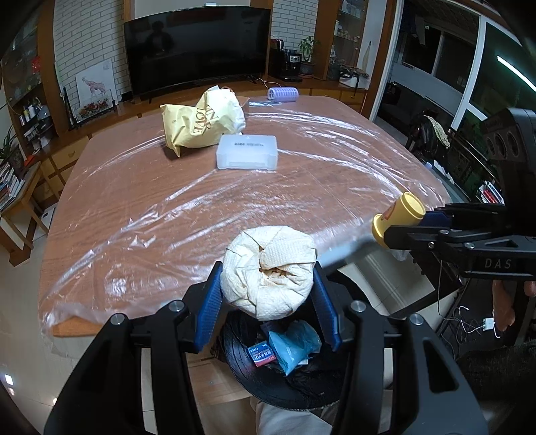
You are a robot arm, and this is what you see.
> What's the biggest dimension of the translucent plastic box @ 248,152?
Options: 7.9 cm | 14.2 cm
7.9 cm
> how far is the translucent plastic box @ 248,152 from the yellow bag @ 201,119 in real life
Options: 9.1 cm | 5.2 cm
9.1 cm
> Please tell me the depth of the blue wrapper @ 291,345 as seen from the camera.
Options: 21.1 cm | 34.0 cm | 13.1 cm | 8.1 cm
34.0 cm
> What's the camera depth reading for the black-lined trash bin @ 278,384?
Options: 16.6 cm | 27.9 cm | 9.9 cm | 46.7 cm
27.9 cm
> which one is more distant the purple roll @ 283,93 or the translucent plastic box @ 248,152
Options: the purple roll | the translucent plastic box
the purple roll
